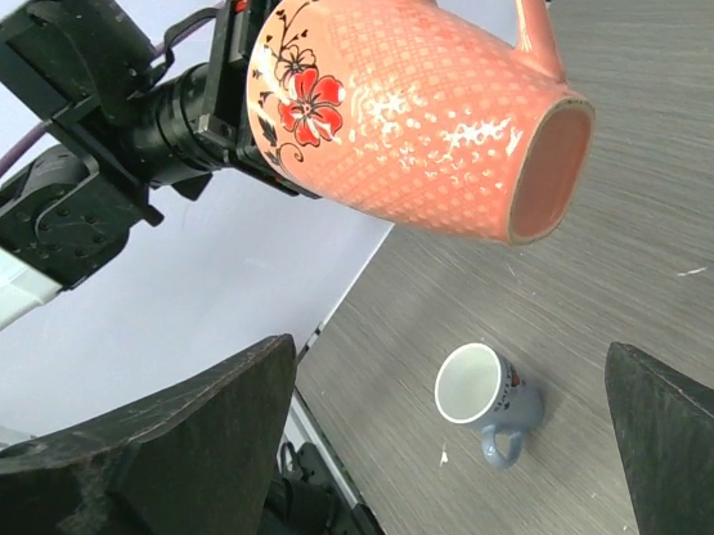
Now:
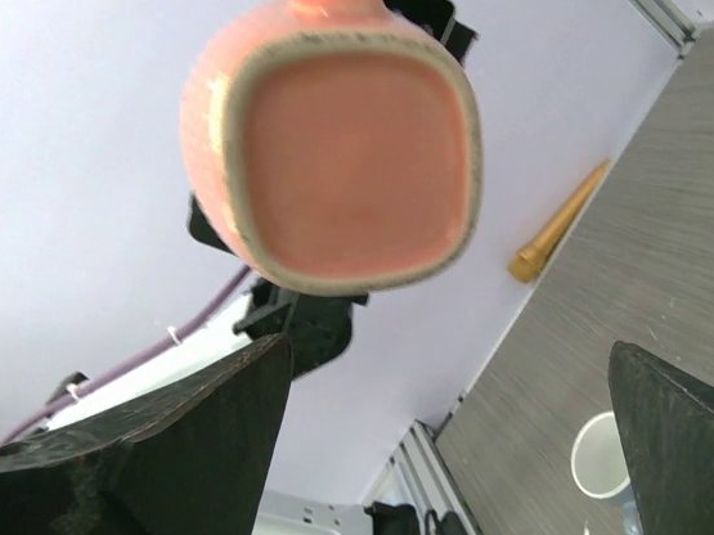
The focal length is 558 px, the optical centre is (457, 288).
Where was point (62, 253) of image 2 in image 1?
out of view
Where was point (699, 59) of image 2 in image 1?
[565, 4]
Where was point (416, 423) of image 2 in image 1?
hidden
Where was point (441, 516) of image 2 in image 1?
[298, 447]
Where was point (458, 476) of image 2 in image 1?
[315, 408]
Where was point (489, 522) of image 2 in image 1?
[347, 451]
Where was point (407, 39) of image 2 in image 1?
moved
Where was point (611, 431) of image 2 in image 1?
[473, 361]
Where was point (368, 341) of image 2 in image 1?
[216, 270]
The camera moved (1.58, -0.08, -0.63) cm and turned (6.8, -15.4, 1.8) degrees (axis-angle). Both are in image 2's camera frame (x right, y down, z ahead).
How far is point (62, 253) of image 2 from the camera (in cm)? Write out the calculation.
Same point in image 1: out of view, so can't triangulate
Depth ≈ 67.2 cm
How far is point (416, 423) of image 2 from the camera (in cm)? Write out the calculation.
Same point in image 1: hidden, so can't triangulate
Depth ≈ 88.8 cm
